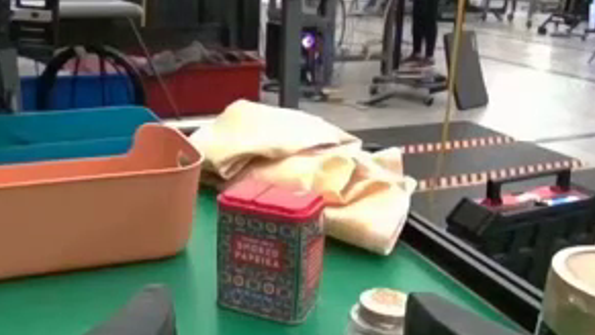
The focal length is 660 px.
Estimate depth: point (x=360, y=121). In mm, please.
4383 mm
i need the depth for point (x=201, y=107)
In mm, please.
2842 mm
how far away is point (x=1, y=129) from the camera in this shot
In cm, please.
62.7 cm
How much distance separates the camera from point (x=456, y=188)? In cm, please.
328.0 cm
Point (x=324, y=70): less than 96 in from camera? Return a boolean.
false
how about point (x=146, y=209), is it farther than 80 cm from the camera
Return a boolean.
false
